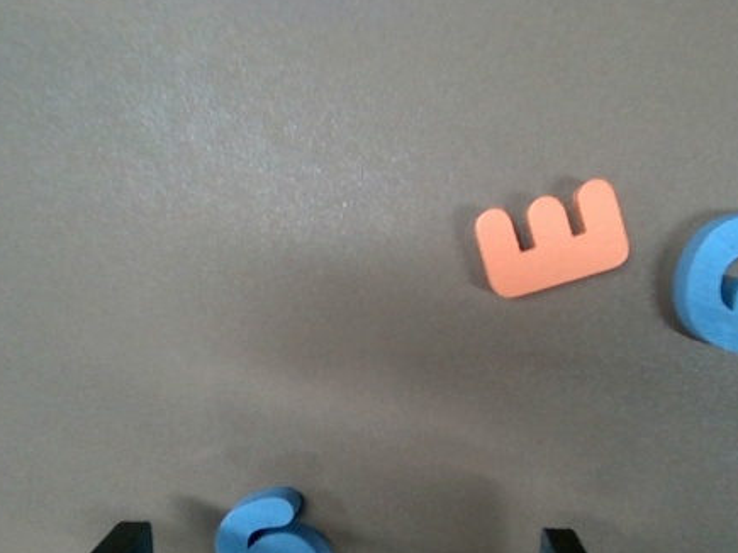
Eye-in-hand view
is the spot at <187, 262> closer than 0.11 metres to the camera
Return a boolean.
False
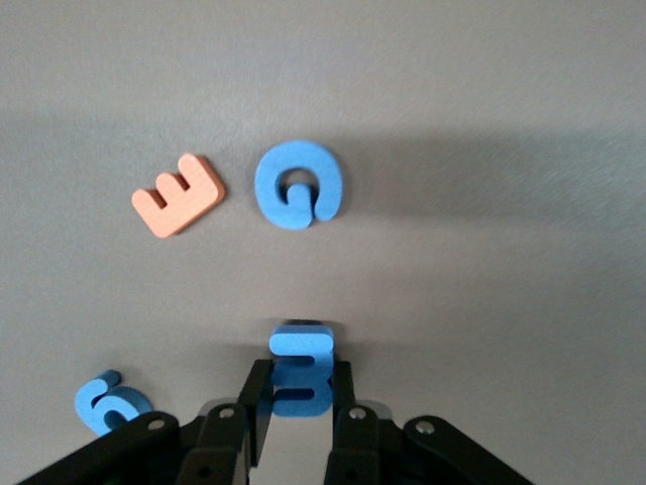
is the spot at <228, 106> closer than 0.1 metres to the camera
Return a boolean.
False
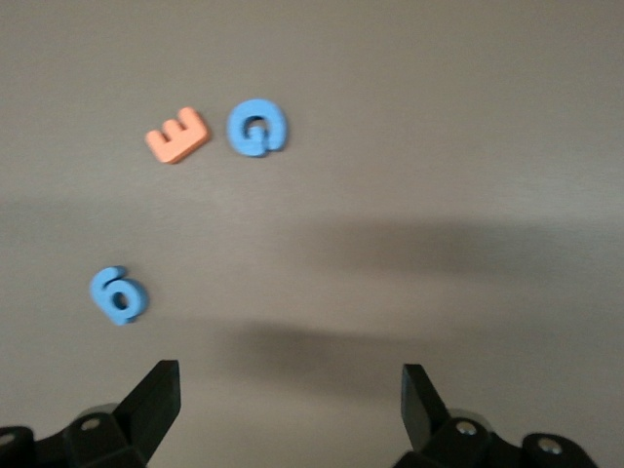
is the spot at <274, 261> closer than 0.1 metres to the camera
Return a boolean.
False
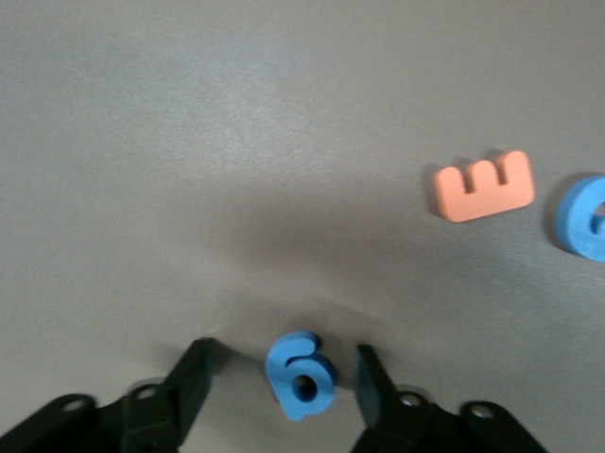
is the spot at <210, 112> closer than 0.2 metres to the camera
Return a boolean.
True
